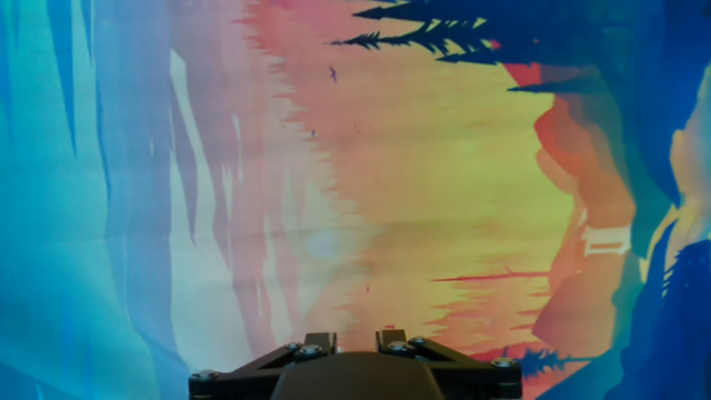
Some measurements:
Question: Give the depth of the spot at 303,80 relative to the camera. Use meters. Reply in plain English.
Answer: The camera depth at the spot at 303,80 is 0.271 metres.

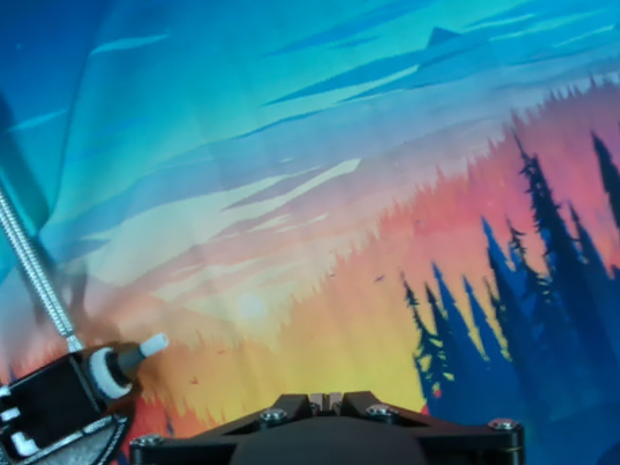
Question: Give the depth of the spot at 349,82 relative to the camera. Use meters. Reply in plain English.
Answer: The camera depth at the spot at 349,82 is 0.427 metres.

